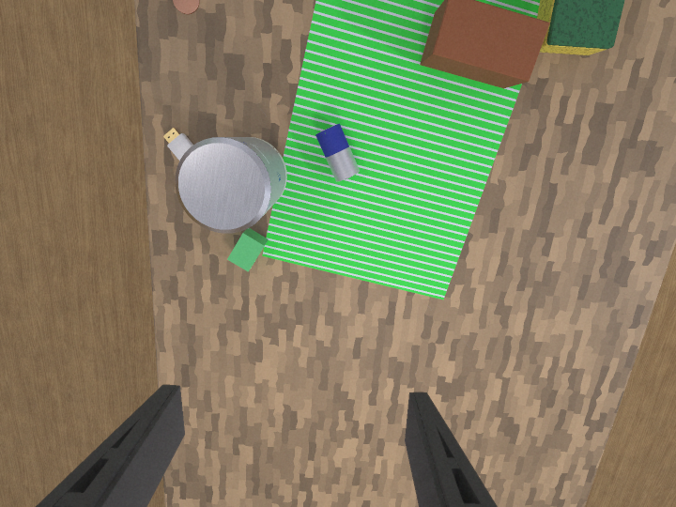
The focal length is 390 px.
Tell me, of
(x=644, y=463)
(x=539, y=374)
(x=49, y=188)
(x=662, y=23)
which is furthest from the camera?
(x=644, y=463)

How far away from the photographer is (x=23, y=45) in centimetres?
121.8

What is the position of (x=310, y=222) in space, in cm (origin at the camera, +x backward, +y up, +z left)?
(-41.7, 3.4, 3.0)

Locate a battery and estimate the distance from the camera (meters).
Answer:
(337, 153), 0.371 meters

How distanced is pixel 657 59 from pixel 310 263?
0.395 metres

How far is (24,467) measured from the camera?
1.696 meters

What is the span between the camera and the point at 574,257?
1.409 feet

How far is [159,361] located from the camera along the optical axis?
0.466 m

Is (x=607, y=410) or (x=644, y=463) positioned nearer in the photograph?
(x=607, y=410)

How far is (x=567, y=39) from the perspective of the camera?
33.5 cm

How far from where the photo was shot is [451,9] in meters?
0.312

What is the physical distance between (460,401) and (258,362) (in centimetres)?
25.4

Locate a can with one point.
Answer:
[229,182]

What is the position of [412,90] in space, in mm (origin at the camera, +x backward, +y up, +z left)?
(-379, 159, -73)

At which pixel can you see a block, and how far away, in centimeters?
(247, 249), 39.9 centimeters

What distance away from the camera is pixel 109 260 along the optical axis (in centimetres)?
142.3

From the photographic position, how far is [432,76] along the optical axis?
37.6cm

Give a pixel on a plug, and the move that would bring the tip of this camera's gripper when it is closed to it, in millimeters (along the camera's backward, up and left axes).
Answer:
(177, 143), offset (-280, 153, 148)

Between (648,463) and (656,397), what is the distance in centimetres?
34.1

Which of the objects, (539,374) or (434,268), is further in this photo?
(539,374)

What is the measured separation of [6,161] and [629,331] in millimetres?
1753
